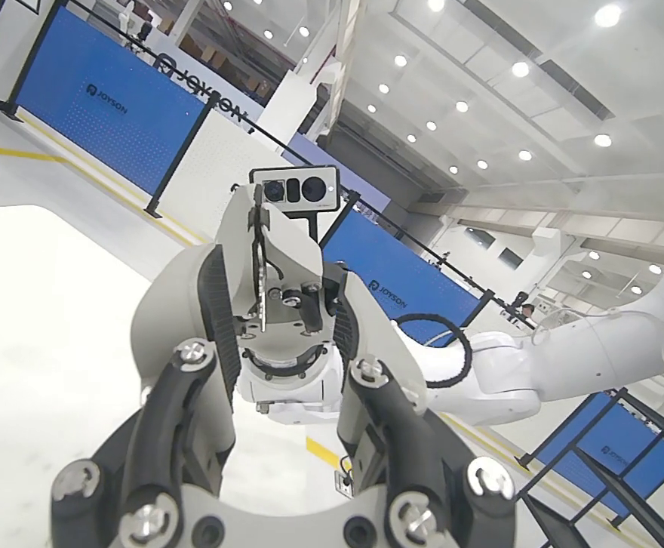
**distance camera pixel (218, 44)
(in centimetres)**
Estimated at 607.7 cm.

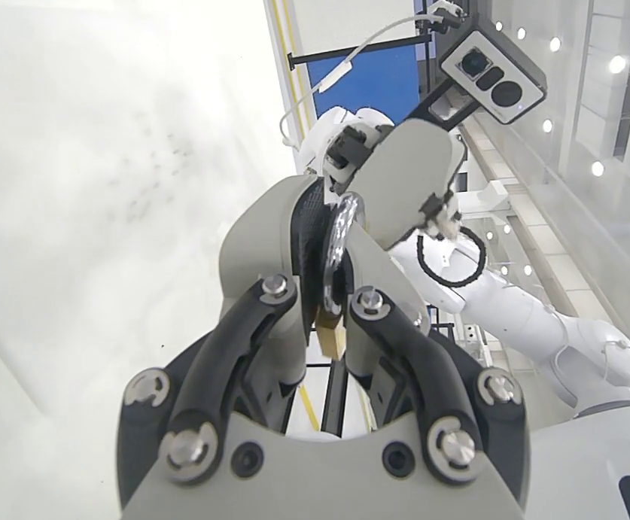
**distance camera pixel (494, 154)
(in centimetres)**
Estimated at 791.2 cm.

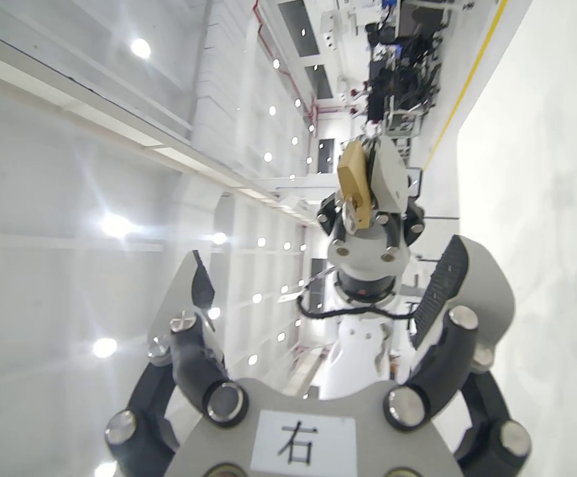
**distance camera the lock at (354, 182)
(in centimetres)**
Estimated at 14.2 cm.

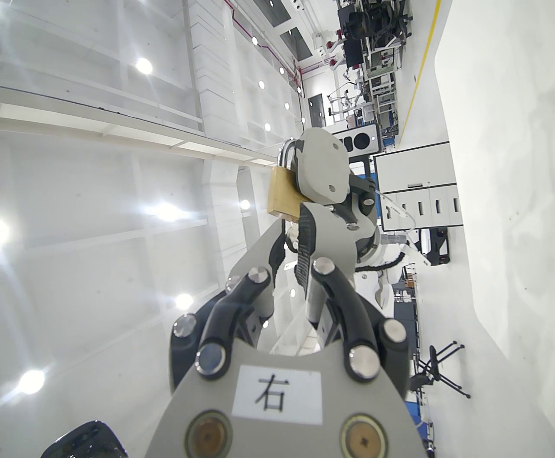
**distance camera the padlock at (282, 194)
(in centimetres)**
Estimated at 13.8 cm.

